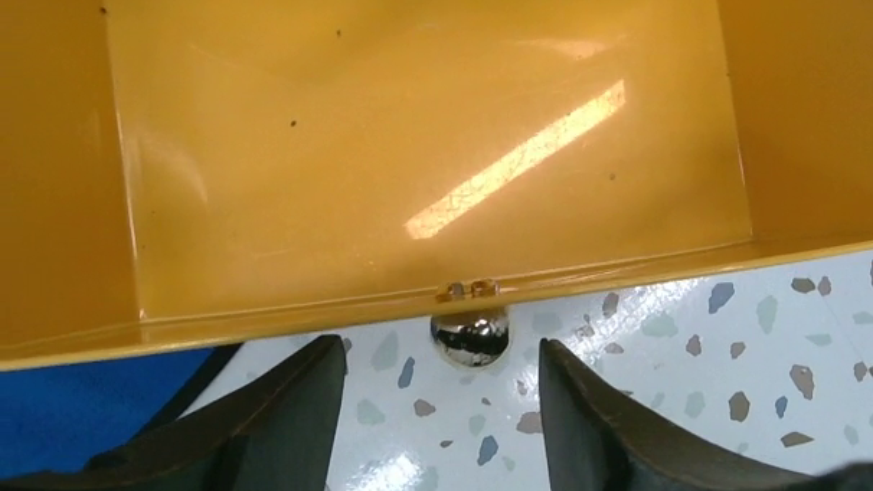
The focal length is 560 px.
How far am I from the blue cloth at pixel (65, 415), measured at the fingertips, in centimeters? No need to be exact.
The gap is 23 cm.

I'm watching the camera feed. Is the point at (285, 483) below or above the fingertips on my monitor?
The point at (285, 483) appears below the fingertips in the photo.

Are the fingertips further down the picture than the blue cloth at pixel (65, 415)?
No.

